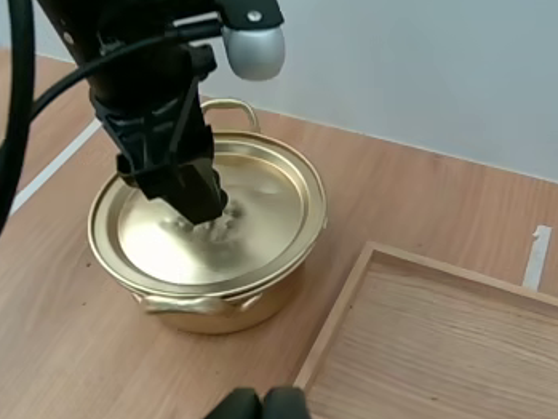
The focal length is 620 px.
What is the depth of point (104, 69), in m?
0.311
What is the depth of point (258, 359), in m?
0.455
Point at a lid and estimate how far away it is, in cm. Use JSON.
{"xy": [144, 242], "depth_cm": 43.4}
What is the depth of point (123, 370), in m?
0.449
